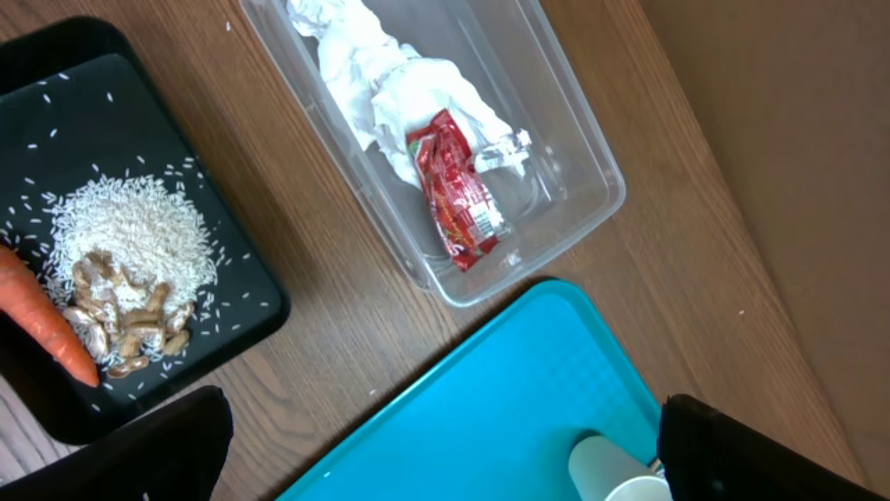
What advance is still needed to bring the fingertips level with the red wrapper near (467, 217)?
299mm.
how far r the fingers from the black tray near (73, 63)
426mm.
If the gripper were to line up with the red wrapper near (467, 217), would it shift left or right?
Right.
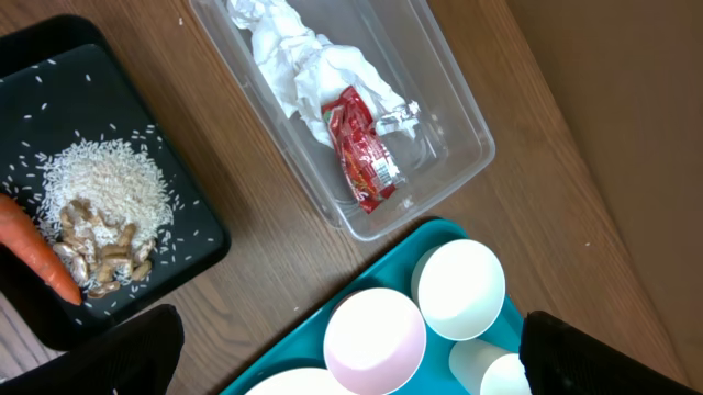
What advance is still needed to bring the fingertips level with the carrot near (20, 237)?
205mm.
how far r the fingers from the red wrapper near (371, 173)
325mm.
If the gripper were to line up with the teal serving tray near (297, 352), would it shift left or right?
Left.
